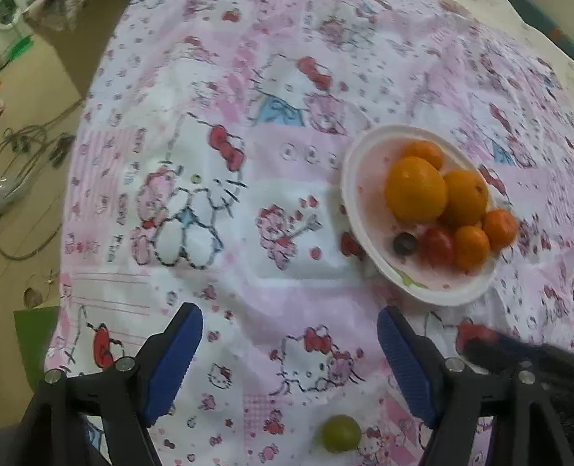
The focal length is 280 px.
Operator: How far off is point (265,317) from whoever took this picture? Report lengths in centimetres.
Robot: 19.5 cm.
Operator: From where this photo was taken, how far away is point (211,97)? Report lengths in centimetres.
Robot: 24.4 cm.
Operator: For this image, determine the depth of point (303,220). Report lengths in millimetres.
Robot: 228 mm.
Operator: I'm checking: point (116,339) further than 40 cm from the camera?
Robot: No.
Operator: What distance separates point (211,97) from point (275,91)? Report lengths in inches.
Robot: 2.8 in.
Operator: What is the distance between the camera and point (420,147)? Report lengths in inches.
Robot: 9.9 in.
